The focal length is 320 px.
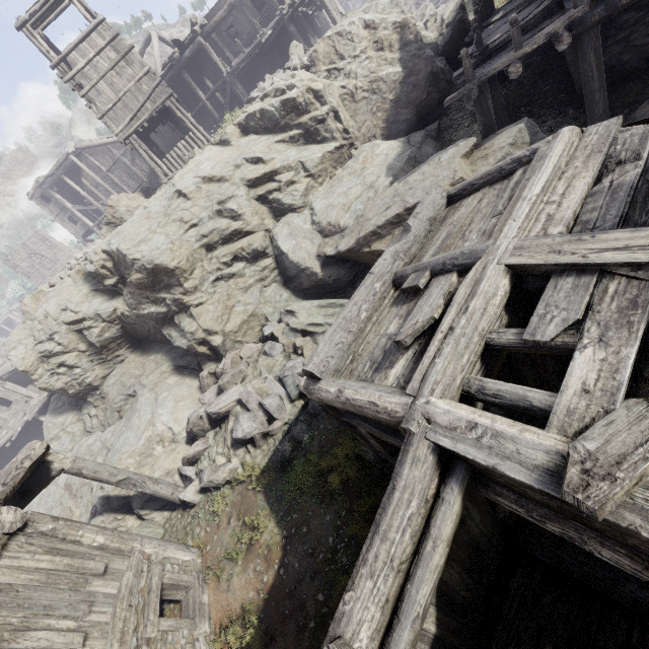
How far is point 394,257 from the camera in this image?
5.66 metres

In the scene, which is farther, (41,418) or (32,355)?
(41,418)

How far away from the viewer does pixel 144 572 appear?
6.79m

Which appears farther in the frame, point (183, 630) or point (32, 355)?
point (32, 355)

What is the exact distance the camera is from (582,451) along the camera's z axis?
2.10 m

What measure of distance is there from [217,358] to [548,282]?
35.7 feet

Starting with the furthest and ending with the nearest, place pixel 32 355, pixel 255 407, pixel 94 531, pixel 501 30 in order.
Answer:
pixel 32 355 > pixel 501 30 > pixel 255 407 > pixel 94 531

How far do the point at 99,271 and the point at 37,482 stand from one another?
795cm

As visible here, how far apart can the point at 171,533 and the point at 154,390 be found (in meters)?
5.50

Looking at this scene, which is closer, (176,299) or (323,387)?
(323,387)

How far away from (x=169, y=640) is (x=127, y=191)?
40023mm

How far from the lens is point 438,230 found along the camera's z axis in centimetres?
577

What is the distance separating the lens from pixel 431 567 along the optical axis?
2.63 m

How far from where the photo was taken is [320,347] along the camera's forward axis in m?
5.05

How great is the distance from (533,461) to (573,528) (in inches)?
21.8

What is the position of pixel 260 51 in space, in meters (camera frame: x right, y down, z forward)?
(-3.94, -16.71, 19.84)

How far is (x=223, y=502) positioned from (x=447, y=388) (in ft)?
26.5

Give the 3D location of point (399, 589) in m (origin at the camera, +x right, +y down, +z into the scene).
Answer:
(0.62, 2.22, 2.72)

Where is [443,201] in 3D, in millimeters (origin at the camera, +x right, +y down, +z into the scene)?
(2282, -2360, 6215)

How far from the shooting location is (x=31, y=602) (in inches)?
199

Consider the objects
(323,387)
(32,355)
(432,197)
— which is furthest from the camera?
(32,355)

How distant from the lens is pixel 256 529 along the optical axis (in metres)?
7.70

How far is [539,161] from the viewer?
448 cm
